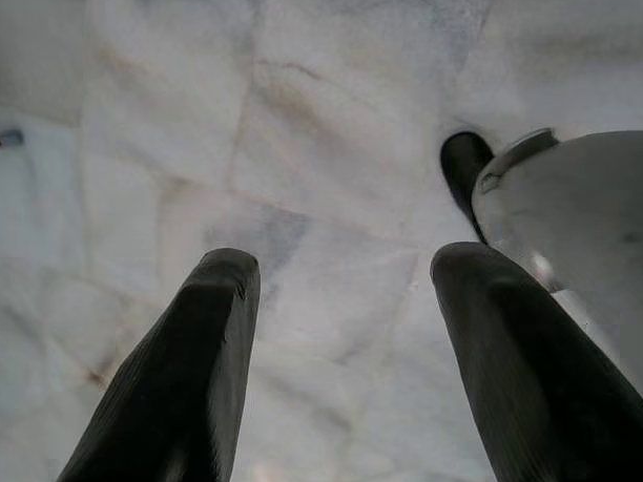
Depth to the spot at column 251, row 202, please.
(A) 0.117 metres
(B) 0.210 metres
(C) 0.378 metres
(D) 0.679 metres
(D) 0.679 metres

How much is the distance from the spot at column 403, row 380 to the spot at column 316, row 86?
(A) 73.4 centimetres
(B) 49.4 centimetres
(B) 49.4 centimetres

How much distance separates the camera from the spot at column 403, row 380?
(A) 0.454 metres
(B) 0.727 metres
(B) 0.727 metres

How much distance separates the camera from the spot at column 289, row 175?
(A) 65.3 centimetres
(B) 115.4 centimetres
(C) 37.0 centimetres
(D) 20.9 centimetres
(A) 65.3 centimetres

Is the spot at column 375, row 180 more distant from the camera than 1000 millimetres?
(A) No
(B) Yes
(A) No

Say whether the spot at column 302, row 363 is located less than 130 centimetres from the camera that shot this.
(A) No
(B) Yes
(B) Yes

